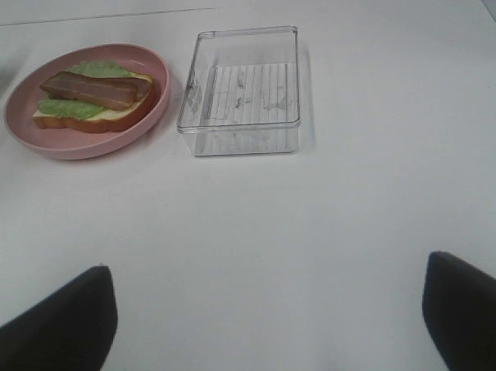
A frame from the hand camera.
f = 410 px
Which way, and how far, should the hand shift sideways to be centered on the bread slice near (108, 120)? Roughly 17.3 cm to the left for the bread slice near (108, 120).
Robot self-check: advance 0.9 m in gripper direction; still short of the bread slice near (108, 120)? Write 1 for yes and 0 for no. 0
